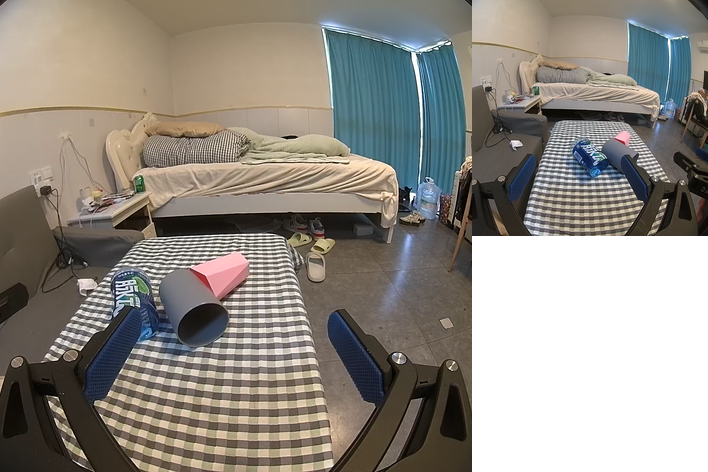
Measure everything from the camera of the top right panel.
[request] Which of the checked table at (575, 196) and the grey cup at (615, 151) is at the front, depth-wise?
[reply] the checked table
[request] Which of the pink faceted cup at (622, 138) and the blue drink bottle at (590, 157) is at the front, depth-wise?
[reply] the blue drink bottle
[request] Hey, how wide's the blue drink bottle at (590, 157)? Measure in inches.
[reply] 2.4 inches
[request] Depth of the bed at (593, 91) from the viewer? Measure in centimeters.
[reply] 144.9 centimeters
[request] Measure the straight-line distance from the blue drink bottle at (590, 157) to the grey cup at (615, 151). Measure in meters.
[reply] 0.076 meters
